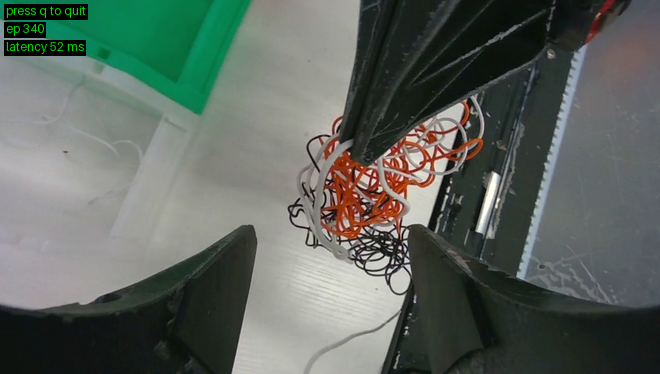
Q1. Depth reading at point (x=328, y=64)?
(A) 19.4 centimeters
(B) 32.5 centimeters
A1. B

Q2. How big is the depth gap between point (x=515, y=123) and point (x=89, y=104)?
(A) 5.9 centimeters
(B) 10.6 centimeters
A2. B

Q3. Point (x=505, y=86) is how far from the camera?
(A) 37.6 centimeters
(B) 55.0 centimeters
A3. A

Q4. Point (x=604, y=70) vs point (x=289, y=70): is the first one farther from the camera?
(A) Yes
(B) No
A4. A

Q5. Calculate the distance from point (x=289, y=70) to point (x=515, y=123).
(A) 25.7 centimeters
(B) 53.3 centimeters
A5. A

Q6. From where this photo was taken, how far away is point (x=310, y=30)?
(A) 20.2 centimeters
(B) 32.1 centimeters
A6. B

